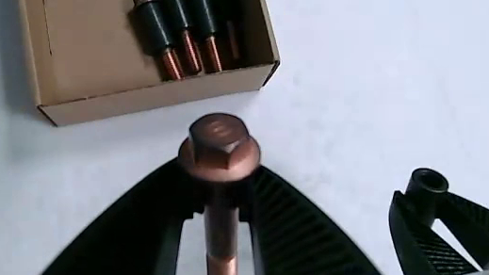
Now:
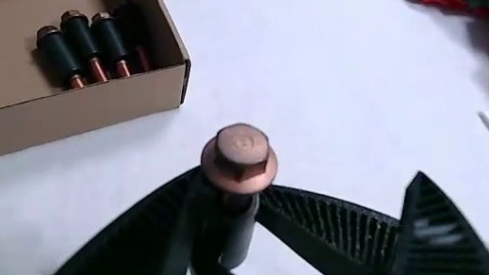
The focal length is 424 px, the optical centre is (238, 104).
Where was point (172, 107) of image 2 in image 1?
[254, 89]
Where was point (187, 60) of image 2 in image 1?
[277, 61]
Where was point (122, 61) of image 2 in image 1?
[212, 38]
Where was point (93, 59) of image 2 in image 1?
[184, 33]
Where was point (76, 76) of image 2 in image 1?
[167, 50]
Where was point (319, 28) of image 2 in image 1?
[419, 11]
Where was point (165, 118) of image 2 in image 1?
[246, 98]
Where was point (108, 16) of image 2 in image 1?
out of view
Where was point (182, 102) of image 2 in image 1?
[264, 85]
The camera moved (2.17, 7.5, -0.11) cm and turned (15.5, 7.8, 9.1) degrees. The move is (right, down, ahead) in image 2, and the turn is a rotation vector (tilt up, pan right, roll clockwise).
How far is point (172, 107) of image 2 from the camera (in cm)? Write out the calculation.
In image 1: (254, 89)
Lens distortion: small
Without the rotation = (254, 89) rotated by (-15.5, -7.8, -9.1) degrees = (202, 208)
Shift in y = 208 - 107 = 101 px
Pixels from centre = 208 - 104 = 104 px
Depth = (focal length · move down - pixels from centre · move ahead) / shift = (424 · 7.5 - 104 · (-0.11)) / 101 = (3180 - (-11.44)) / 101 = 3191.44 / 101 = 31.6 cm
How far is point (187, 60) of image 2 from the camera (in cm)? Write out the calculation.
In image 1: (277, 61)
Lens distortion: small
Without the rotation = (277, 61) rotated by (-15.5, -7.8, -9.1) degrees = (221, 175)
Shift in y = 175 - 60 = 115 px
Pixels from centre = 175 - 104 = 71 px
Depth = (focal length · move down - pixels from centre · move ahead) / shift = (424 · 7.5 - 71 · (-0.11)) / 115 = (3180 - (-7.81)) / 115 = 3187.81 / 115 = 27.7 cm
